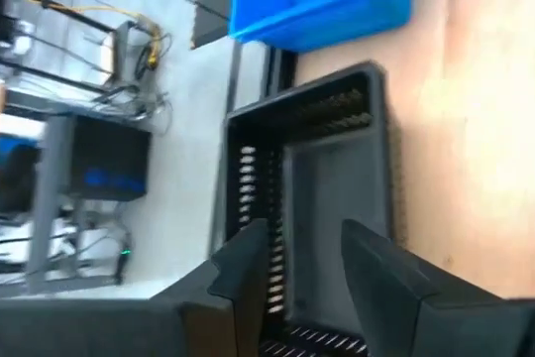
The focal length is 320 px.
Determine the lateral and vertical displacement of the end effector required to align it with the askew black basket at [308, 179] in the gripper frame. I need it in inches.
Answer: The alignment correction needed for the askew black basket at [308, 179] in the gripper's own frame is 0.5 inches right and 0.9 inches down.
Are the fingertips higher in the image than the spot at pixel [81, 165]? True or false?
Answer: False.
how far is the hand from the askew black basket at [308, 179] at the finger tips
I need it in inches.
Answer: The askew black basket at [308, 179] is 5.0 inches away.
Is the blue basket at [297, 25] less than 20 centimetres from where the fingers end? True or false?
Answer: True
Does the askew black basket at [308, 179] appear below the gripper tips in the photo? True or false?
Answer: False.
